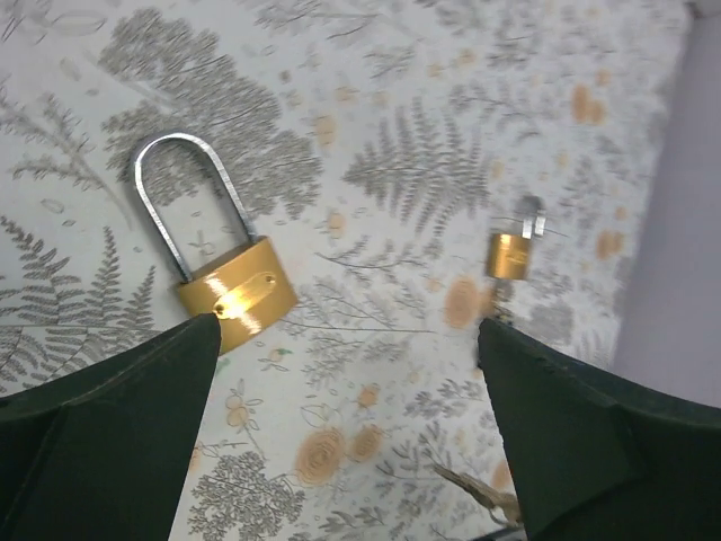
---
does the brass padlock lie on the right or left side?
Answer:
left
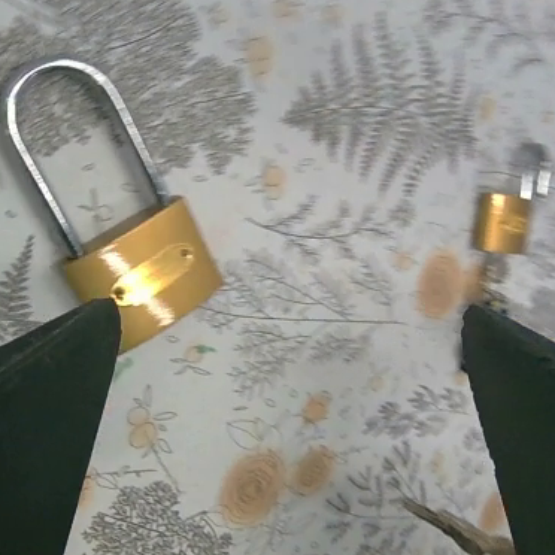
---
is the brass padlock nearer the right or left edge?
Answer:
left
